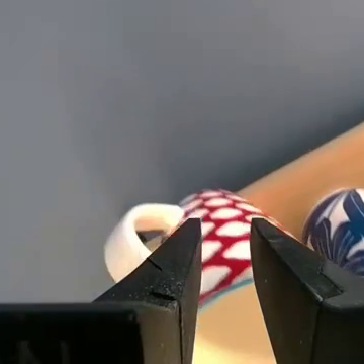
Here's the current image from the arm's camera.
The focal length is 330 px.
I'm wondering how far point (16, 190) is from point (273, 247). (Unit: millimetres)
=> Straight-line distance, point (273, 247) to point (16, 190): 217 millimetres.
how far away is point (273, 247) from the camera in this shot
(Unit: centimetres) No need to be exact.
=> The depth of point (273, 247) is 8 centimetres.
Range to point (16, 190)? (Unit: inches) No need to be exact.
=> Relative to the camera, point (16, 190) sits at a depth of 10 inches.
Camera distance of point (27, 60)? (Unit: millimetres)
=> Point (27, 60) is at a depth of 220 millimetres.
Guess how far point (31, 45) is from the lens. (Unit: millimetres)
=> Looking through the camera, point (31, 45) is about 218 millimetres away.
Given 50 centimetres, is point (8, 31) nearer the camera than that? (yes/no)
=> Yes
